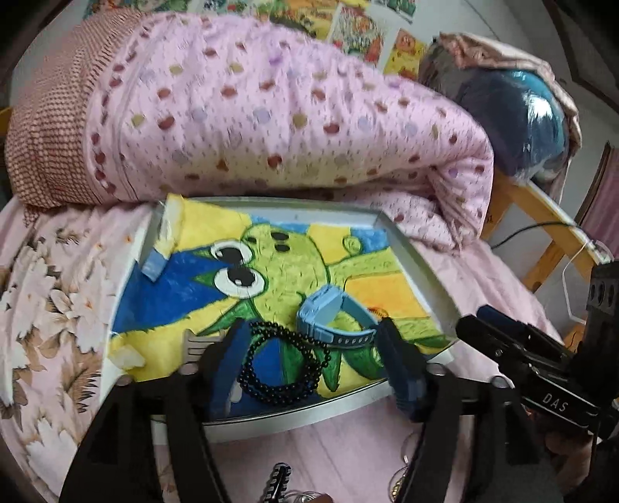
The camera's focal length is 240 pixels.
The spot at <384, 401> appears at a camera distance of 19 cm.
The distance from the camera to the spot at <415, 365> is 8 cm.
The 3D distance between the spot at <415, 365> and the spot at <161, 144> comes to 29 cm.
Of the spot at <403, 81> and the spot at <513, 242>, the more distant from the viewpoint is the spot at <513, 242>.
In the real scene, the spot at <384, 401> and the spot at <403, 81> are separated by 49 cm, point to point.
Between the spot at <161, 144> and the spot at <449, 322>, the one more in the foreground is the spot at <161, 144>.
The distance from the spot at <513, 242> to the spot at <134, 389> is 63 cm.
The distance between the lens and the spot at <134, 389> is 6 cm.
